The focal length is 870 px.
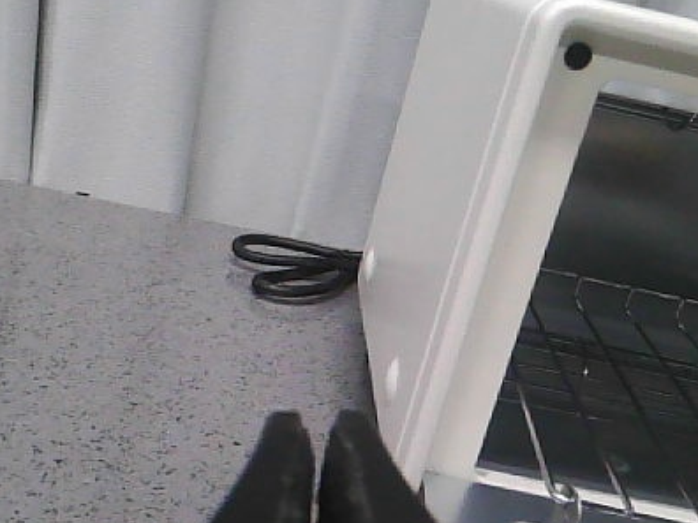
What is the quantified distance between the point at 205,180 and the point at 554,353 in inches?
11.60

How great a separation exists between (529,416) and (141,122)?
0.357 meters

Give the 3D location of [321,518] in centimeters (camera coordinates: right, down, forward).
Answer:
(-0.3, 2.9, 9.9)

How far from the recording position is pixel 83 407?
1.203 feet

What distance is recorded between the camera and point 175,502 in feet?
1.065

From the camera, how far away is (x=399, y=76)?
0.585 meters

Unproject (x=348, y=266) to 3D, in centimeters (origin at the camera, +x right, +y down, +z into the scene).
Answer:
(-0.1, 0.3, 56.0)

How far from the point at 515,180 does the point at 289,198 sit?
385 mm

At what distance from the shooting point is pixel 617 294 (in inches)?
19.75

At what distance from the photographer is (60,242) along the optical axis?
51.9 centimetres

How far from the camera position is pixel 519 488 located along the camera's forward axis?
0.309 metres

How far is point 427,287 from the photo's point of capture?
0.308m

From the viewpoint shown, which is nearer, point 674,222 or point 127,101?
point 674,222

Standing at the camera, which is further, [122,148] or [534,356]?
[122,148]

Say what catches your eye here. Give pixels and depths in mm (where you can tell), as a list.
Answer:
- coiled black cord (295,270)
- oven (462,231): 278 mm

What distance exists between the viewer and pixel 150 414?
0.374 metres

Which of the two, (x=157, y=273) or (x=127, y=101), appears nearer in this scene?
(x=157, y=273)

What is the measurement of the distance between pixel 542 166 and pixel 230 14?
38.5cm
